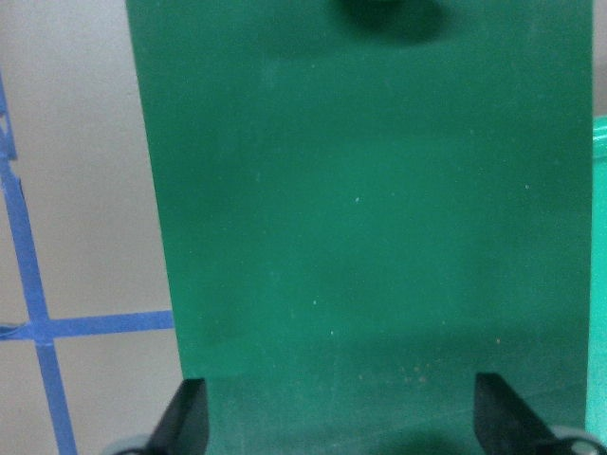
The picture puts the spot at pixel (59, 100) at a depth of 21.0 cm.
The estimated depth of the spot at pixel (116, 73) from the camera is 20.9 cm.
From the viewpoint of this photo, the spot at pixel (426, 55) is 14.6 cm away.
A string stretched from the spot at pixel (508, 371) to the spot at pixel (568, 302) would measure 3.4 cm.
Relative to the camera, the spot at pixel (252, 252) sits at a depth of 15.7 cm.
